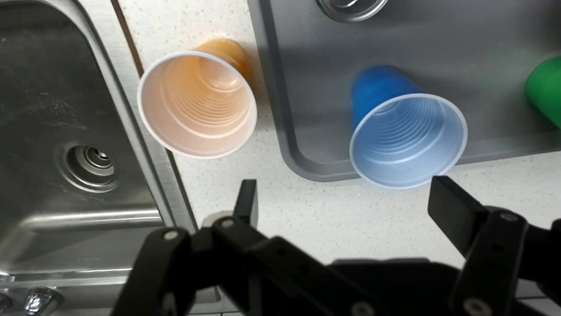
The range offset of the spot at pixel (343, 127) beyond the orange cup at (197, 98) is 5.9 cm.
The segment joining the orange cup at (197, 98) and the grey tray at (306, 57) has a length of 12.2 cm.
When the blue cup at (408, 127) and the spot at pixel (102, 200) are compared by distance to the camera, the closer is the blue cup at (408, 127).
The segment joining the spot at pixel (55, 18) and the blue cup at (408, 127) has a length of 48.4 cm.
In this image, the depth of the grey tray at (306, 57) is roughly 34.2 cm.
The spot at pixel (444, 246) appears at a camera distance of 50.2 cm.
